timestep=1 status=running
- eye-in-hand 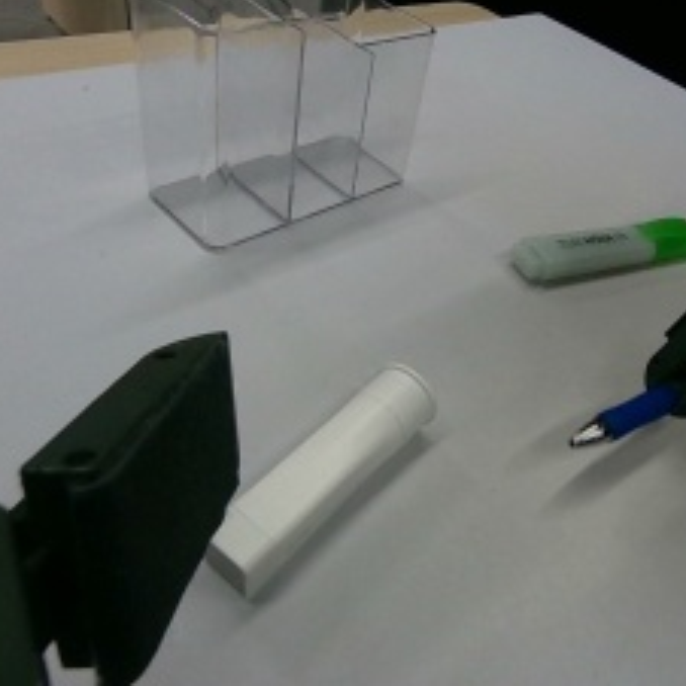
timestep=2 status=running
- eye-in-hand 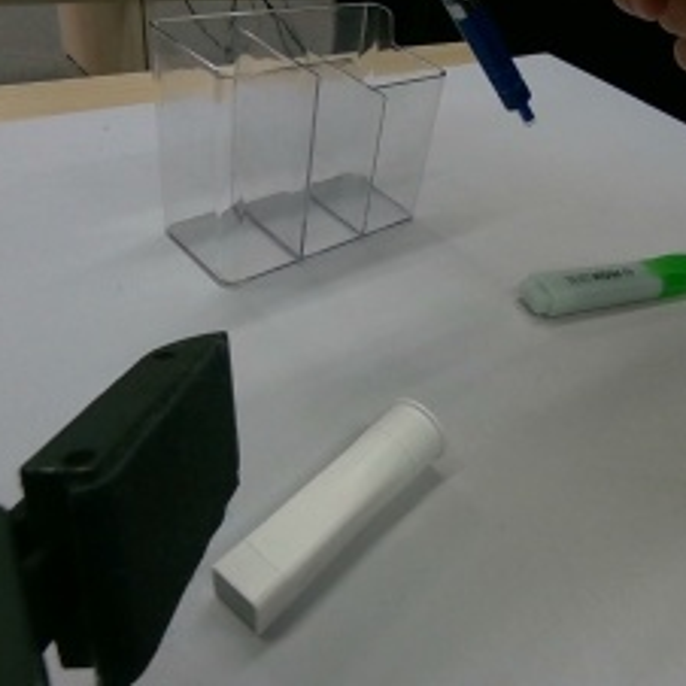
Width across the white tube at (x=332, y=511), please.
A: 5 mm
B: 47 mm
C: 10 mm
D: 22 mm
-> D: 22 mm
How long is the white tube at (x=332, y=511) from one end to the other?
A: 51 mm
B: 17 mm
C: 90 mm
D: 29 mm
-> C: 90 mm
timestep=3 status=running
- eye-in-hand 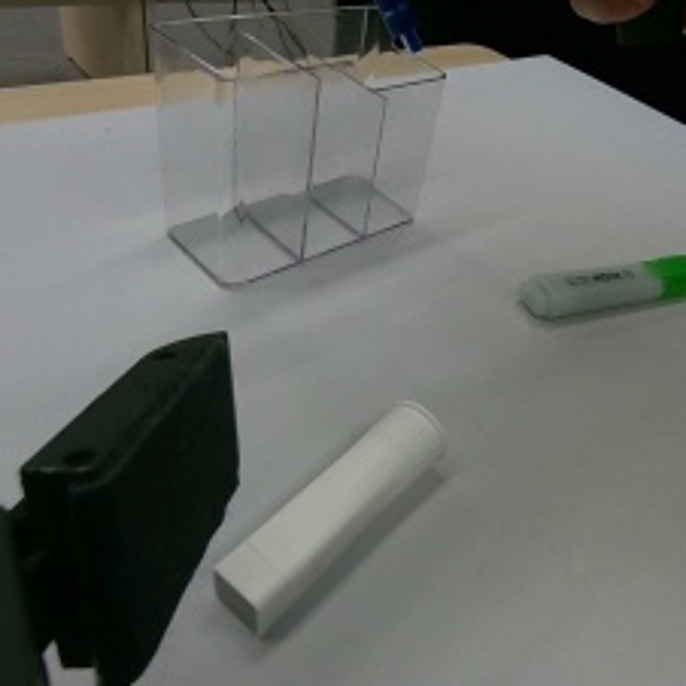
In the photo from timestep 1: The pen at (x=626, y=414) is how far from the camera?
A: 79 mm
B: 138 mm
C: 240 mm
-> C: 240 mm
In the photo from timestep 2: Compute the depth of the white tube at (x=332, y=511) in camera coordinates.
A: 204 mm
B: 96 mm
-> A: 204 mm
